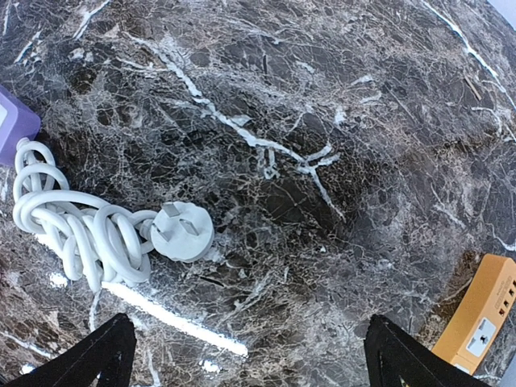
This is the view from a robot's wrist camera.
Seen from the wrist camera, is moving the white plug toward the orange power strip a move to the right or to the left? right
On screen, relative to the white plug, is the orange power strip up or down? down
